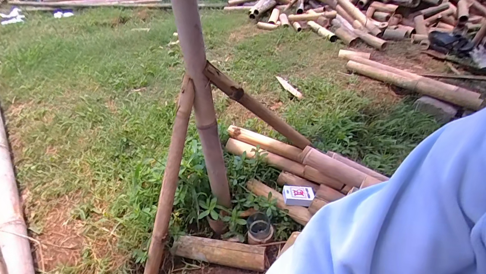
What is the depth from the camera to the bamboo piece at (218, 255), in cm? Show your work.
Opposite edges: (172, 245), (265, 259)
Real span across the view ≈ 28.0 cm
Span in pixels = √((265 − 172)² + (259 − 245)²) = 94 px
Focal length ≈ 270 px
Depth = focal length × real span ÷ span in pixels = 270 × 28.0 ÷ 94 = 80.4 cm
